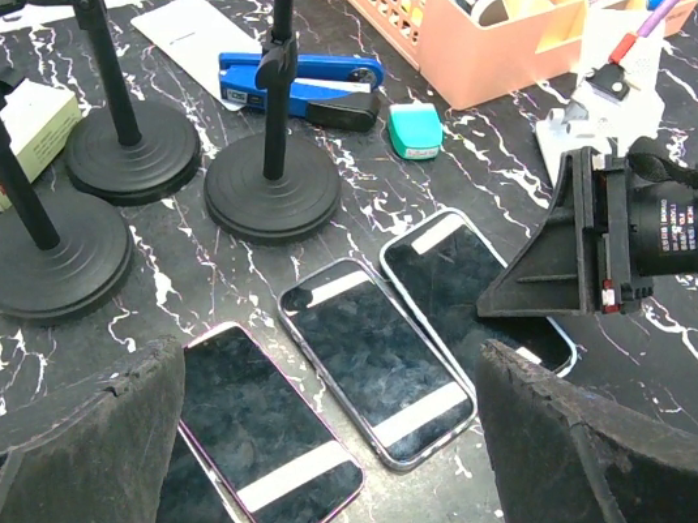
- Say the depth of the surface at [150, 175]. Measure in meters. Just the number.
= 0.451
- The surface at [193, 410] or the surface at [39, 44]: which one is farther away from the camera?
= surface at [39, 44]
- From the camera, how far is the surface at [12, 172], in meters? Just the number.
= 0.335
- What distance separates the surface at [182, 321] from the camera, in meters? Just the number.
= 0.398
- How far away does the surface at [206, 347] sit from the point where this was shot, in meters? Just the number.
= 0.378
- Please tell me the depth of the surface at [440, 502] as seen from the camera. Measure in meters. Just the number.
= 0.344
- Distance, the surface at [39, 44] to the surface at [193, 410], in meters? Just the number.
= 0.424
